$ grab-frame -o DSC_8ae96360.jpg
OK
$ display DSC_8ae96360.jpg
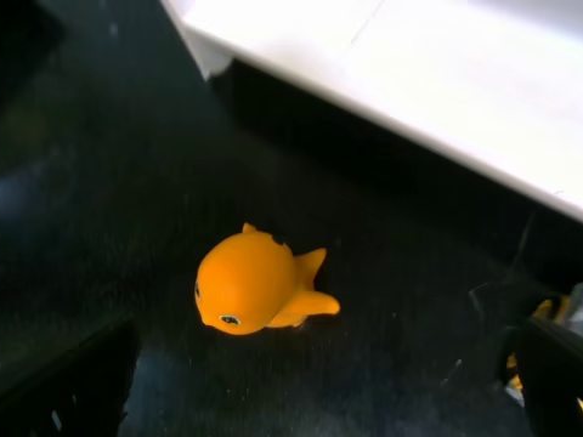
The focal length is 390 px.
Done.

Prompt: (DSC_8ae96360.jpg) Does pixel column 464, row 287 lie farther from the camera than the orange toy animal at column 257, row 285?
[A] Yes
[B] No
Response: [A]

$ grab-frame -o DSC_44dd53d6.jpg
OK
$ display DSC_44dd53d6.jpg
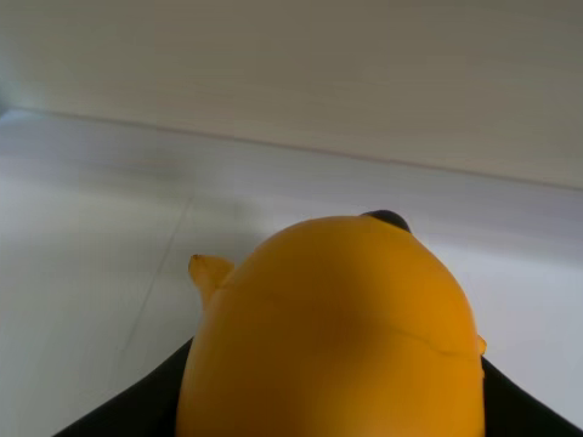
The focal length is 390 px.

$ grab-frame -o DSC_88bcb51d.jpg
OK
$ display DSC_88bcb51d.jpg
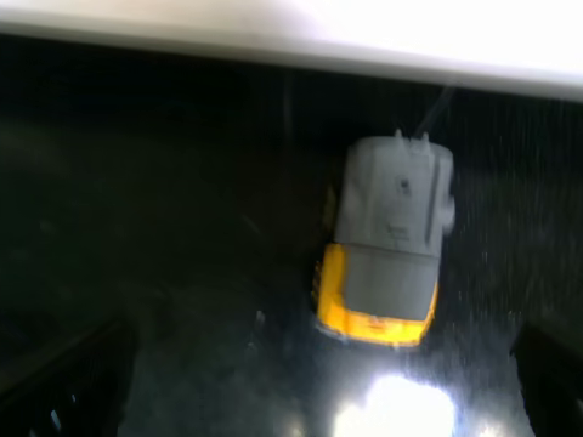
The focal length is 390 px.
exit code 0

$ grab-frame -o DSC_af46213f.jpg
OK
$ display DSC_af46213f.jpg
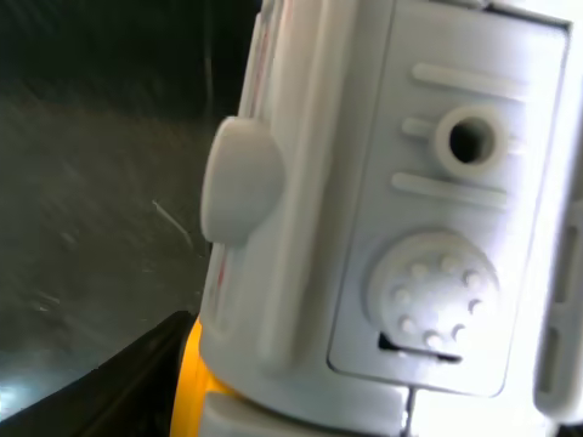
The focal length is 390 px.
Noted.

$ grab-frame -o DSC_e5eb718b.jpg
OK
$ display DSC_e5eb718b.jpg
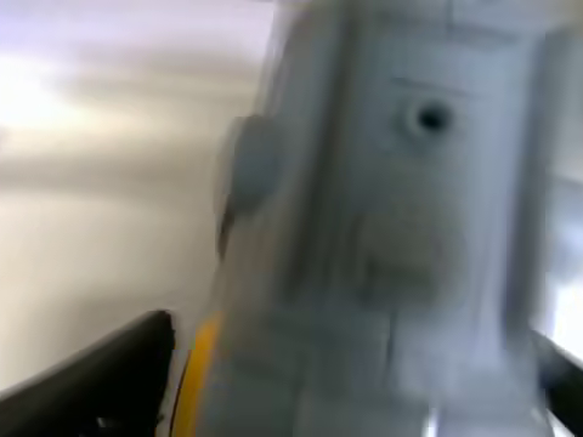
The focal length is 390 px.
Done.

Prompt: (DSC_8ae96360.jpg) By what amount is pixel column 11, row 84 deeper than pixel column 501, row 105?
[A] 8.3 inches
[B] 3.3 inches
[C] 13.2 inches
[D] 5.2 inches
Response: [A]

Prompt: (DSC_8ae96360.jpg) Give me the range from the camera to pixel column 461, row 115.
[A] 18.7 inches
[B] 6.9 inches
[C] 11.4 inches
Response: [C]

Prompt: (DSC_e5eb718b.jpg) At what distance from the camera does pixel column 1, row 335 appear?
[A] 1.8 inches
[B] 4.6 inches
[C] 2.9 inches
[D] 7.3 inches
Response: [D]

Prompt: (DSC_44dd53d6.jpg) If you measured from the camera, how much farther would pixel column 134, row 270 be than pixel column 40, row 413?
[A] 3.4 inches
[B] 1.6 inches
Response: [B]

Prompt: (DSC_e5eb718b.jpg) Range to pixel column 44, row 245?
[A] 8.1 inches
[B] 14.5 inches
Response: [A]

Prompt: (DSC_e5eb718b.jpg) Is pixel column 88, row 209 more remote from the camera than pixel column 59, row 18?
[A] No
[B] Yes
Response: [A]

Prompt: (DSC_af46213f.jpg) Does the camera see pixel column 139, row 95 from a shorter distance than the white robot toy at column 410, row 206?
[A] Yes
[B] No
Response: [B]

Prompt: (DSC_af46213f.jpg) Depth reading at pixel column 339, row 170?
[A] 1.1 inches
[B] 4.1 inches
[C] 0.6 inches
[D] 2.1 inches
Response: [D]

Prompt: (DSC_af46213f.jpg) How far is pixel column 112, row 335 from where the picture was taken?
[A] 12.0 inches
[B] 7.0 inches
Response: [B]

